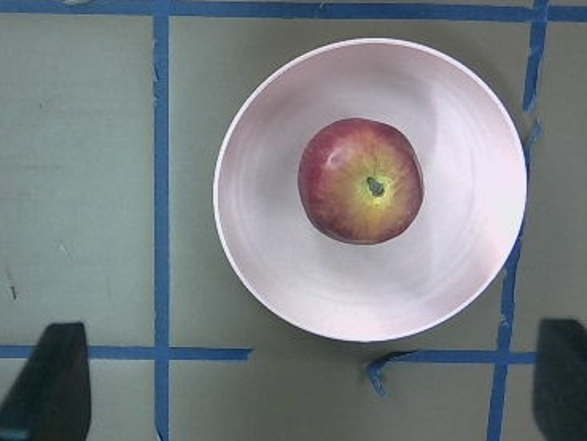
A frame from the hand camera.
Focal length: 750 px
What is the Euclidean distance between the spot at pixel (x=37, y=18) and the spot at pixel (x=42, y=242) (millimeters)? Answer in a sentence.
The segment joining the spot at pixel (x=37, y=18) and the spot at pixel (x=42, y=242) has a length of 148 millimetres.
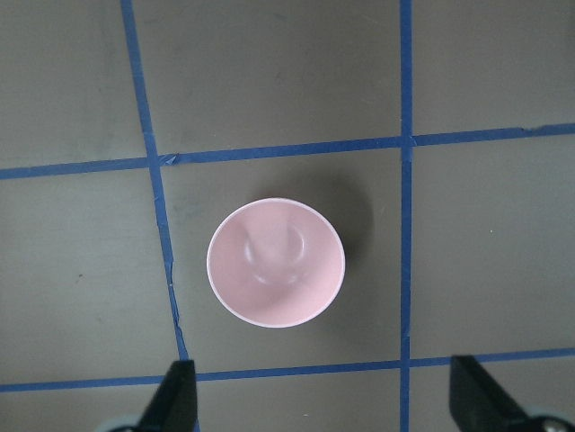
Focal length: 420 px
What is the Euclidean distance between the spot at pixel (x=53, y=235) and the spot at pixel (x=554, y=321) (millimeters)? Answer in a sentence.
The segment joining the spot at pixel (x=53, y=235) and the spot at pixel (x=554, y=321) has a length of 515 millimetres.
